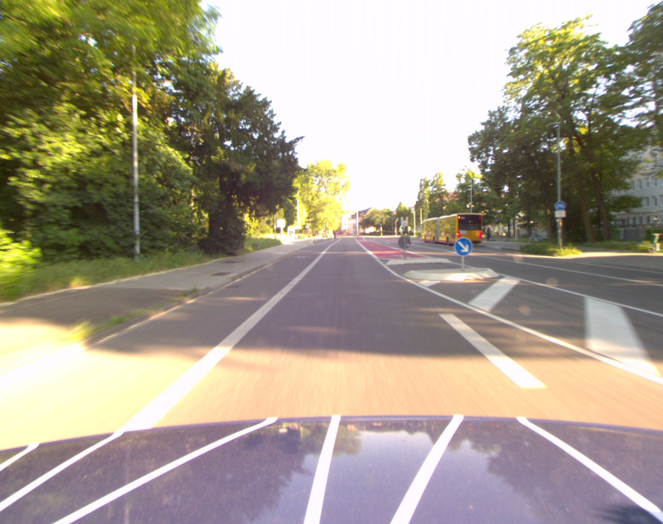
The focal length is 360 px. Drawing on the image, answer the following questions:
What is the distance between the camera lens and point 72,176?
506 inches

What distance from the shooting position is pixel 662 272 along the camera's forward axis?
1397 cm

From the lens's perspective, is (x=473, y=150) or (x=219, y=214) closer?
(x=219, y=214)

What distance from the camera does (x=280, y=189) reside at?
1997cm

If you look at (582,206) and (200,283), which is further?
(582,206)

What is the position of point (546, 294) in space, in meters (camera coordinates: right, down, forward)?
(5.25, 0.76, 8.82)

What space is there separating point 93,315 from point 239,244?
49.9ft

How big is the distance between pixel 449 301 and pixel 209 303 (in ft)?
19.4

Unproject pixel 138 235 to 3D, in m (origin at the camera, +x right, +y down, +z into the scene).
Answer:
(-7.22, -1.04, 13.63)

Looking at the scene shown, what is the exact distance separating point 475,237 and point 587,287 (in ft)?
86.1

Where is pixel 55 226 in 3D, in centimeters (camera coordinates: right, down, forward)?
(-913, -120, 1205)

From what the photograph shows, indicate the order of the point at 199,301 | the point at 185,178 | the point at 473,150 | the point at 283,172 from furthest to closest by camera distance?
the point at 473,150
the point at 283,172
the point at 185,178
the point at 199,301

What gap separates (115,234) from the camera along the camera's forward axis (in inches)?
497

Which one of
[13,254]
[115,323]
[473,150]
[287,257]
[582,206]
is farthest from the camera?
[582,206]

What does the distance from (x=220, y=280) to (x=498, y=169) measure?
25.3m

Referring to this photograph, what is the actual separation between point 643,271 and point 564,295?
9.11m

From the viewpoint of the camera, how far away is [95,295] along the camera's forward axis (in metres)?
9.60

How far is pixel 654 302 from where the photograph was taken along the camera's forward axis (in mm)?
7858

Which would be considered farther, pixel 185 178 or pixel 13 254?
pixel 185 178

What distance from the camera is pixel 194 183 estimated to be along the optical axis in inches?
670

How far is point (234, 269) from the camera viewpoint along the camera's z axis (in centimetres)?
1606

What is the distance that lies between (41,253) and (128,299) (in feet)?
17.1

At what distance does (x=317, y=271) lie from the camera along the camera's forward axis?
1551 cm
